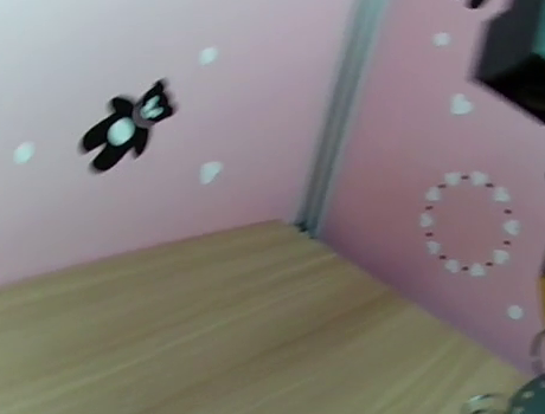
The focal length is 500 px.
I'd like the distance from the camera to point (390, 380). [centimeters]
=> 54.9 centimeters
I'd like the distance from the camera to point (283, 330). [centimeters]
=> 60.4 centimeters
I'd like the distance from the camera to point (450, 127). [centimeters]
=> 75.5 centimeters
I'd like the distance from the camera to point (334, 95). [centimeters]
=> 88.7 centimeters
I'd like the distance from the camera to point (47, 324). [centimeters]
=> 52.1 centimeters
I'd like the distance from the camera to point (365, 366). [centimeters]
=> 56.7 centimeters
